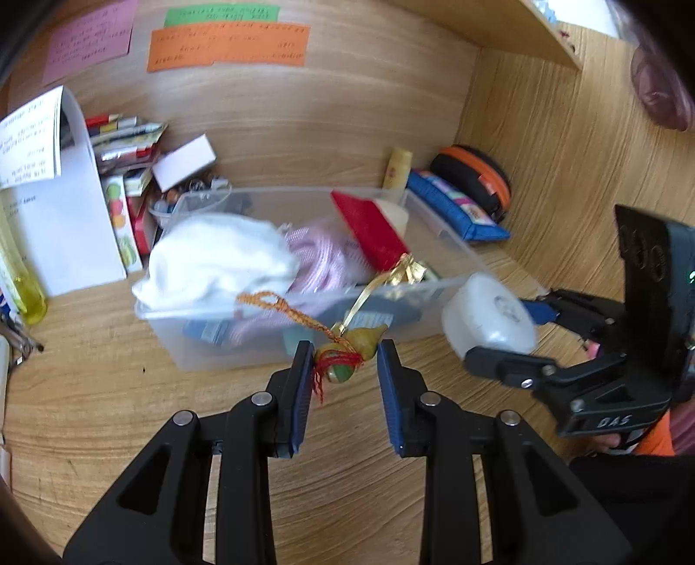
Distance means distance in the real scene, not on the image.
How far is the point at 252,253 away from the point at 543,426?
278mm

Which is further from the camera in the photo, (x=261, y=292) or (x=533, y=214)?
(x=533, y=214)

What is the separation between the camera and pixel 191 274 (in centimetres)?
12.4

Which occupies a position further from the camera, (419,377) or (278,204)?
(278,204)

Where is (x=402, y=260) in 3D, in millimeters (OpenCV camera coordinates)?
(42, -16, 199)

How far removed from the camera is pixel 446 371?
0.701 ft

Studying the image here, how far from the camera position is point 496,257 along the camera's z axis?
0.390 m

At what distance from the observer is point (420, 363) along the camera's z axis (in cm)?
21.8

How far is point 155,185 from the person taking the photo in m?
0.233

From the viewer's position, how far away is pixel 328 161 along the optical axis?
0.387 m

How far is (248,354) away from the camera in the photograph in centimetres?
17.6

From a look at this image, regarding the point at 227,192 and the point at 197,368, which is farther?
the point at 227,192

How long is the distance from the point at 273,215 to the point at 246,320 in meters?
0.158

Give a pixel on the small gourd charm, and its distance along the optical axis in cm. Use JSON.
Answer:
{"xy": [352, 352], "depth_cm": 12.3}

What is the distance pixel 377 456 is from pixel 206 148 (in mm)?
323

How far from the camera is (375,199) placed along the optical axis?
0.968ft

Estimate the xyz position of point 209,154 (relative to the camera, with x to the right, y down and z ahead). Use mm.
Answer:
(-149, -138, 238)

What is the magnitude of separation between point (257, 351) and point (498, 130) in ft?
1.589
